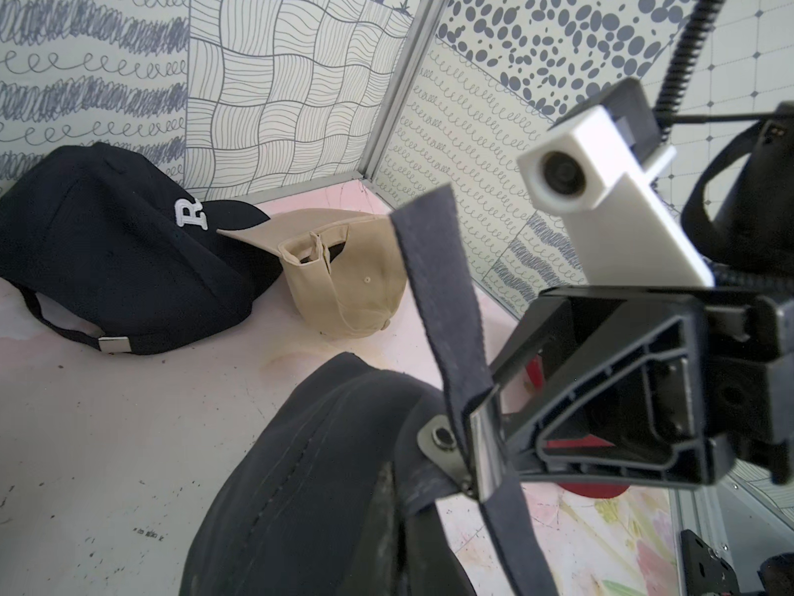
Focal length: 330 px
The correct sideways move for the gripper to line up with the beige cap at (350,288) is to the left.
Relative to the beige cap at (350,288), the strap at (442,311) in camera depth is closer.
